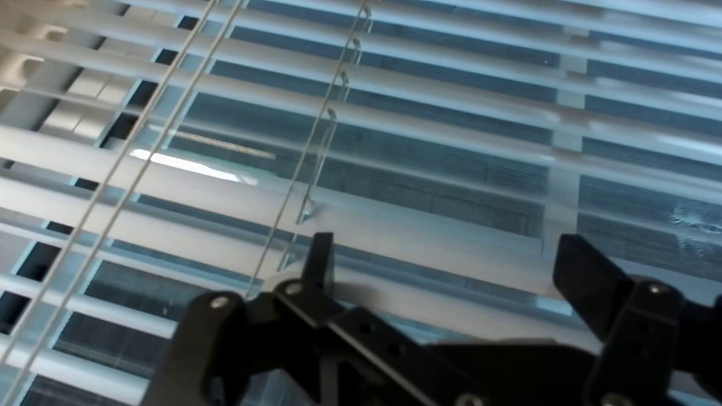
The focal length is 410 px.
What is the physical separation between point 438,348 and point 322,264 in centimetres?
5.0

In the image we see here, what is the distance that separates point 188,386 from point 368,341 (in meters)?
0.036

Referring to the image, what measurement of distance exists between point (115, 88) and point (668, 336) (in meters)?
0.272

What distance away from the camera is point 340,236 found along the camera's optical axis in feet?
0.591

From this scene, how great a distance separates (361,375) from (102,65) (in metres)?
0.238

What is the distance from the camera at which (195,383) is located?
81 mm

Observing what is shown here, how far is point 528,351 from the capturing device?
0.306 feet

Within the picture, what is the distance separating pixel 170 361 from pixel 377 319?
0.147 feet

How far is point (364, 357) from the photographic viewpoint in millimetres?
83

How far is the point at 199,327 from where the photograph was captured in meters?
0.098

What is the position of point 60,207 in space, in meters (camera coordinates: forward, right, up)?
(0.193, -0.142, -0.001)

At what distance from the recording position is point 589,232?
8.07 inches

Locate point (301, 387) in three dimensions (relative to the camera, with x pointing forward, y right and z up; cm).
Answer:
(11.0, -1.6, -4.8)

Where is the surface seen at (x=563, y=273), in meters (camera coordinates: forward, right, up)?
(0.153, 0.074, -0.025)

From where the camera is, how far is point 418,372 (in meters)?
0.076

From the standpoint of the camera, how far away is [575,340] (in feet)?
0.512

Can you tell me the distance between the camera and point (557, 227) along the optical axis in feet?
0.667

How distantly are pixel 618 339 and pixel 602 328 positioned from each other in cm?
4.9
